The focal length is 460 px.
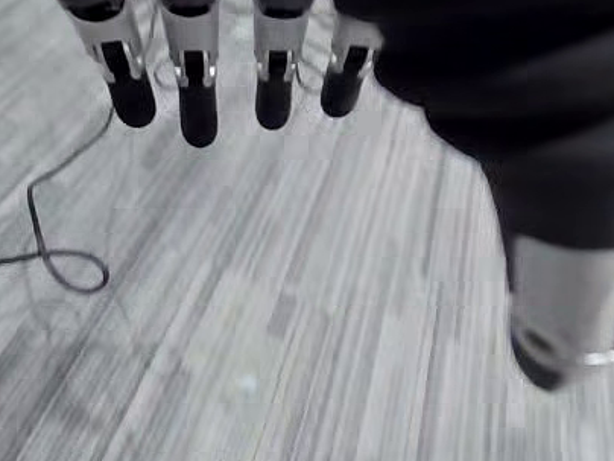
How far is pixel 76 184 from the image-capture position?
629 millimetres

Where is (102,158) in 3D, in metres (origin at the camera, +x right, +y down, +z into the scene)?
(-0.312, -0.109, 0.665)

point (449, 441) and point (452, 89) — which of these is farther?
point (449, 441)

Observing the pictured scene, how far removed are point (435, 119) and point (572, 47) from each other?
0.03m

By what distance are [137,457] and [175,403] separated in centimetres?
6.2

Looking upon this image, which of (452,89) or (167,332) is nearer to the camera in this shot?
(452,89)

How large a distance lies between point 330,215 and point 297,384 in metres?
0.27

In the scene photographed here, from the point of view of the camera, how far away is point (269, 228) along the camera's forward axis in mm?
684

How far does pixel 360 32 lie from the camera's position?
6.51 inches

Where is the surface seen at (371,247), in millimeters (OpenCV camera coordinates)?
(96, 24, 721)

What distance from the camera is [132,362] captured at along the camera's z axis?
0.52 meters

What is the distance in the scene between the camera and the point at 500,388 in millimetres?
652

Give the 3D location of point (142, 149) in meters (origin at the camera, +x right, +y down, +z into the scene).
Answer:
(-0.260, -0.127, 0.693)

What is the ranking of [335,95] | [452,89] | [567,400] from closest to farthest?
1. [452,89]
2. [335,95]
3. [567,400]

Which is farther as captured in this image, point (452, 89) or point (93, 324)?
point (93, 324)

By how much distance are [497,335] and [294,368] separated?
304mm

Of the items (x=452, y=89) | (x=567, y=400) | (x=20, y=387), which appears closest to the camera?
(x=452, y=89)

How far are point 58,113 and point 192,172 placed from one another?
0.791 ft

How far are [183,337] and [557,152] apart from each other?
21.19 inches

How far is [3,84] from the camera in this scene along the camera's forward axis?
2.246ft

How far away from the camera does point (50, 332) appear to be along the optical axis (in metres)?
0.51

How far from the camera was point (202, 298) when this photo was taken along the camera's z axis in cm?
58.9

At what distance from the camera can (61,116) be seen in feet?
2.26
